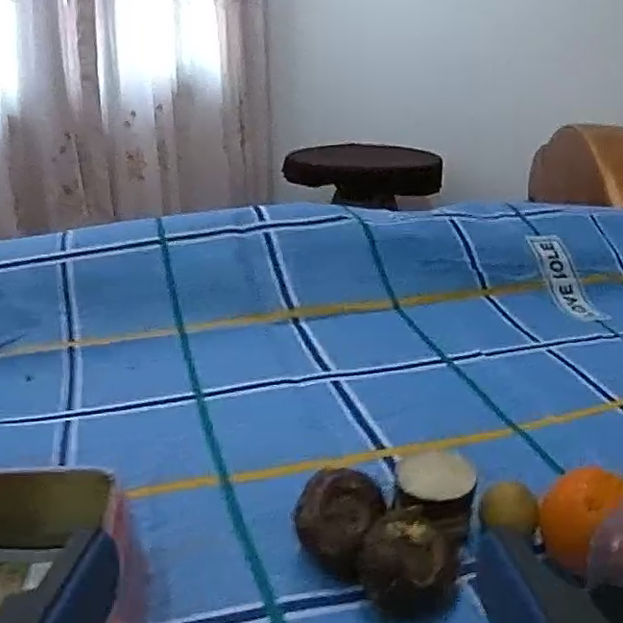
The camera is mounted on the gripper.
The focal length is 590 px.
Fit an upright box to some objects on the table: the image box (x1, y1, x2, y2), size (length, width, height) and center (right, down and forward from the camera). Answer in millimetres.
- dark brown mushroom: [359, 508, 460, 619], [33, 29, 30], [35, 91, 191] mm

